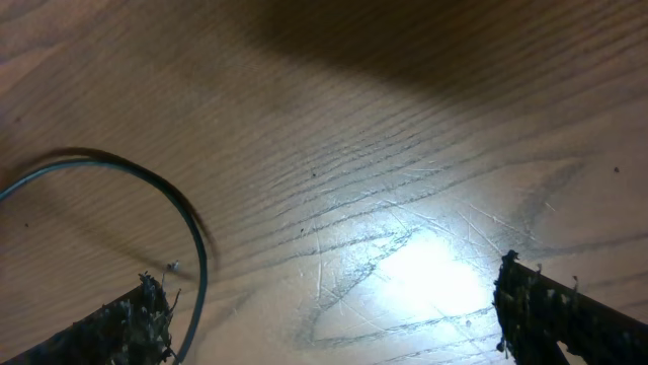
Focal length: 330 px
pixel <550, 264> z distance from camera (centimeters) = 17.4
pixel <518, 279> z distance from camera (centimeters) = 8.2
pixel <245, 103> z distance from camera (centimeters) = 17.6
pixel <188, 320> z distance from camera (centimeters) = 22.7
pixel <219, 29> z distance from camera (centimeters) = 16.7
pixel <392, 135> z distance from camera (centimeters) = 16.9
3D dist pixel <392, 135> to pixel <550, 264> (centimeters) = 11.0
